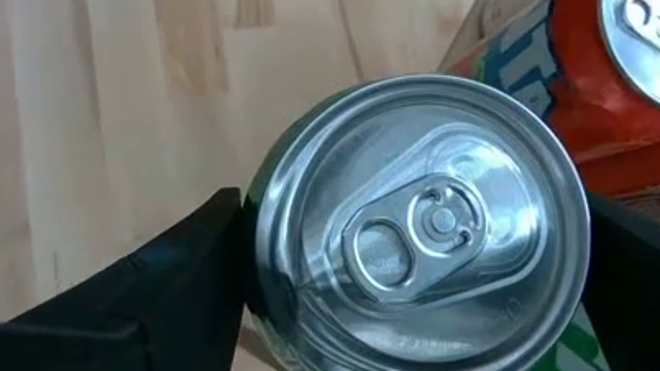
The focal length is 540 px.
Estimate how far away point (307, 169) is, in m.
0.089
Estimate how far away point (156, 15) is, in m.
0.383
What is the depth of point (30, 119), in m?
0.337
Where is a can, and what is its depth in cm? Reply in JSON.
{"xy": [416, 197], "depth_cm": 8.8}
